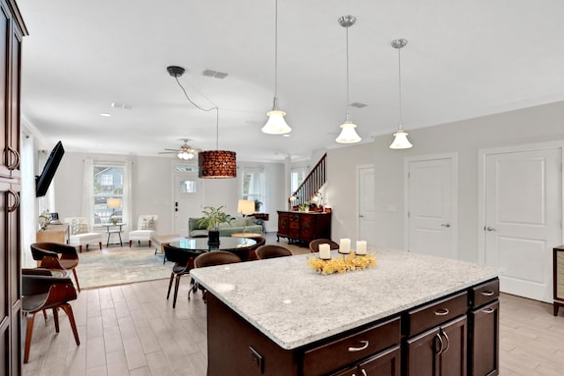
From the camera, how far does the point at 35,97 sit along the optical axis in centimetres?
392

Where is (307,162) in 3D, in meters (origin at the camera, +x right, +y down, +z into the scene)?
(0.82, -0.82, 10.19)

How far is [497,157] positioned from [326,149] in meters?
4.32

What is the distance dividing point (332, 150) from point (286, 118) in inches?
119

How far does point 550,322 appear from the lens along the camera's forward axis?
3.26 m

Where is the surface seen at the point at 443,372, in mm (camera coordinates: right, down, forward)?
(910, 1040, 1737)

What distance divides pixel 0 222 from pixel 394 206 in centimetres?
538

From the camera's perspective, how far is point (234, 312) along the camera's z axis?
1.63 m

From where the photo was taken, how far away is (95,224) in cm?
847

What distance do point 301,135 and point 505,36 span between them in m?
4.28

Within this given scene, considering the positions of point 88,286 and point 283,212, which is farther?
point 283,212

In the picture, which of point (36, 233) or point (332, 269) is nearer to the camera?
point (332, 269)

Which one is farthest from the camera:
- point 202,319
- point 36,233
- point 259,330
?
point 36,233

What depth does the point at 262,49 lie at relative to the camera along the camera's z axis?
8.60 ft

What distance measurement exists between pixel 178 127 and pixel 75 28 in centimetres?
332

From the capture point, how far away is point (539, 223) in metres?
3.85

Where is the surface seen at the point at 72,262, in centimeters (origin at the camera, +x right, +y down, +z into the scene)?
(-271, 97, 412)

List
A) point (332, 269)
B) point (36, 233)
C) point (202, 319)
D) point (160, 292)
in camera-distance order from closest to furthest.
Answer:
point (332, 269) → point (202, 319) → point (160, 292) → point (36, 233)

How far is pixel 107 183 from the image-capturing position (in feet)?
28.4

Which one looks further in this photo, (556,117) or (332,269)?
(556,117)

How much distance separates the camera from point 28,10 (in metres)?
2.08

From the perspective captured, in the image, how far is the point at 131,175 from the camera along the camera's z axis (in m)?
8.77

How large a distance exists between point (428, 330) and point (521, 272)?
3.35 metres
